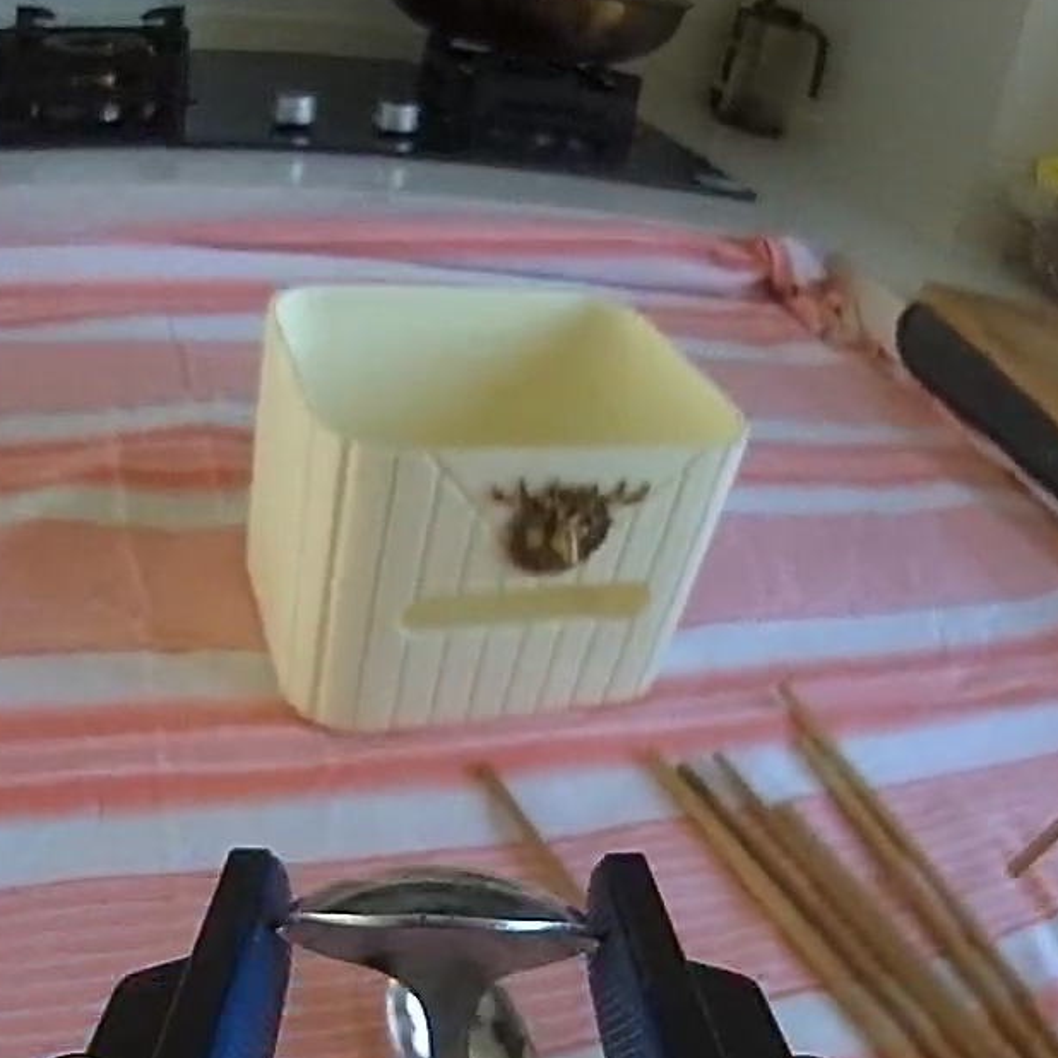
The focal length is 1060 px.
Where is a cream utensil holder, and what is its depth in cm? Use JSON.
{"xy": [492, 481], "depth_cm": 33.2}
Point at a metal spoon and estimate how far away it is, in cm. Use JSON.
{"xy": [502, 1053], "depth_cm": 28.7}
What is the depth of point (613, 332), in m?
0.437
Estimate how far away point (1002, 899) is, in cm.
37.5
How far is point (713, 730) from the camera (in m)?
0.423
